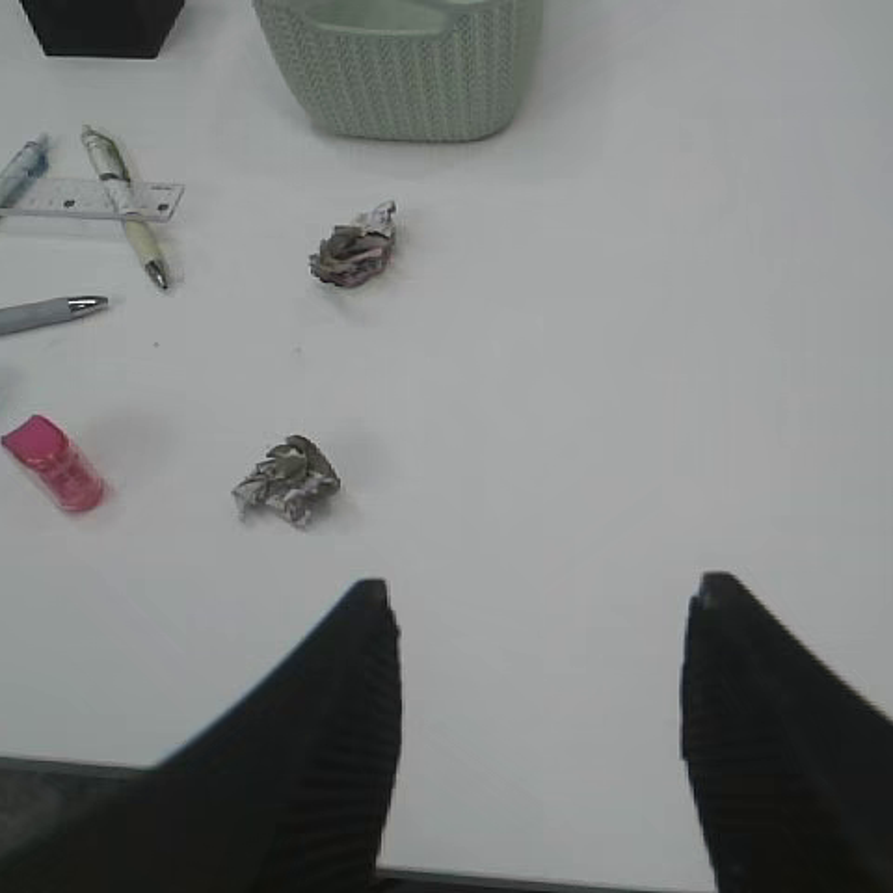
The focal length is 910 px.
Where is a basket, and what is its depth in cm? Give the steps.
Position in the image: (404, 75)
Opposite edges: (281, 71), (531, 71)
Size in the image = 531 − 281 = 250 px
Real size ≈ 13.4 cm
Distance from the camera = focal length × real size / size in the image = 910 × 13.4 / 250 = 48.8 cm
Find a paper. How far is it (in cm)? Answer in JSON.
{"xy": [285, 479], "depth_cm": 36.5}
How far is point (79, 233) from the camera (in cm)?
48.1
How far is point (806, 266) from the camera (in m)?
0.463
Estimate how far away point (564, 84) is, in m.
0.557
